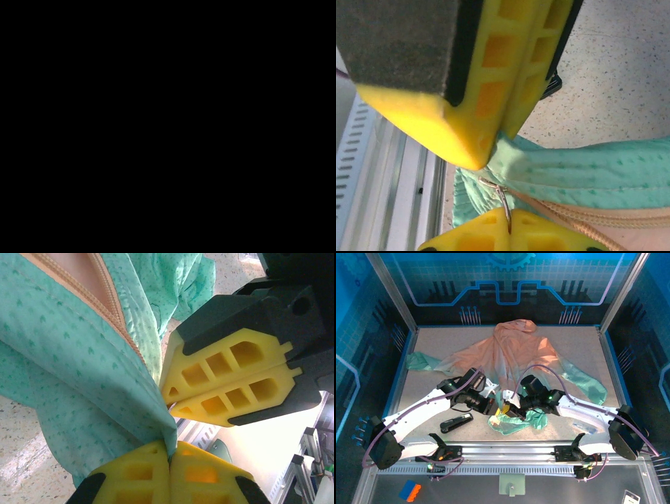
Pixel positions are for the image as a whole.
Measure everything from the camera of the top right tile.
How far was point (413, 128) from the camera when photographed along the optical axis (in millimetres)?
54

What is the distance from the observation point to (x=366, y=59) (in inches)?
2.01

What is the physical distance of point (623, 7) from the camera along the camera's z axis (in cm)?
31.3

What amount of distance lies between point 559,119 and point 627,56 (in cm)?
11.4

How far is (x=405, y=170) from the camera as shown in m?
0.26

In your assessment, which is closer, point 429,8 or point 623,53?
point 429,8

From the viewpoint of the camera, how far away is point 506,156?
8.5 centimetres

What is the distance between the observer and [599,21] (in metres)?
0.31

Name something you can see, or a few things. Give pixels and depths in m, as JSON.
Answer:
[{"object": "orange zipper", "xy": [584, 218], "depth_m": 0.105}]

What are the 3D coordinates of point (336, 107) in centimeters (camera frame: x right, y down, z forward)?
(-22.8, -2.4, 32.7)

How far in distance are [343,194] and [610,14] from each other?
389 mm

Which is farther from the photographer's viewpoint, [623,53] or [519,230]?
[623,53]

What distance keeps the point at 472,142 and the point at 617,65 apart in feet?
0.85

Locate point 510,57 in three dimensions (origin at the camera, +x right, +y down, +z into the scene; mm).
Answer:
(2, -16, 56)

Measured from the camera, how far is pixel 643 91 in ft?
0.81

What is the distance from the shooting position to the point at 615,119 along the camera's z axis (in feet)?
0.78

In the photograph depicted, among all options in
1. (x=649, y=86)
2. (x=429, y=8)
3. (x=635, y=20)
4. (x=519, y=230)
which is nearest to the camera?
(x=429, y=8)

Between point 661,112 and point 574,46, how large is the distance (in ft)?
0.41
